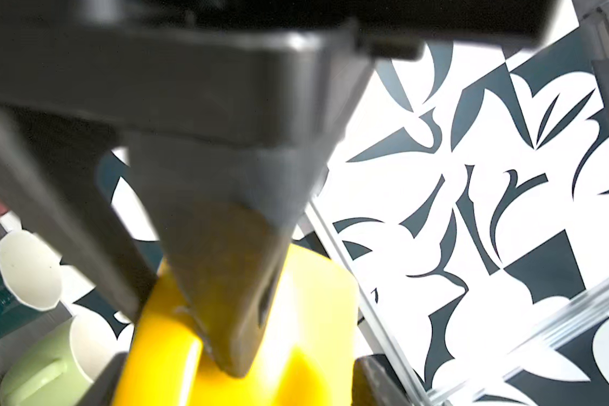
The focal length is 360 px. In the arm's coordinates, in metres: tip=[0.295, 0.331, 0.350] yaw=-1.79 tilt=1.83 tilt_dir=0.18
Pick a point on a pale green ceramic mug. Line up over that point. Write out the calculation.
Pale green ceramic mug: at (58, 368)
Going straight down, the gripper lands: below the image
Gap right in the image: about 0.002 m
Gap up in the image: about 0.270 m
Image right, in the arm's axes = (cos(yaw), sin(yaw)) = (cos(-1.79), sin(-1.79)) = (-0.217, -0.976)
Image up, in the arm's axes = (-sin(yaw), cos(yaw)) = (0.976, -0.217)
Move = gap right * image right + gap up * image up = 0.002 * (-0.217, -0.976) + 0.270 * (0.976, -0.217) = (0.263, -0.061) m
Target = tip + move = (0.295, 0.331) + (0.263, -0.061) = (0.558, 0.270) m
Length of the move = sqrt(0.263^2 + (-0.061)^2) = 0.270 m
Lined up to begin with (within 0.02 m)? 0.270 >= 0.02, so no
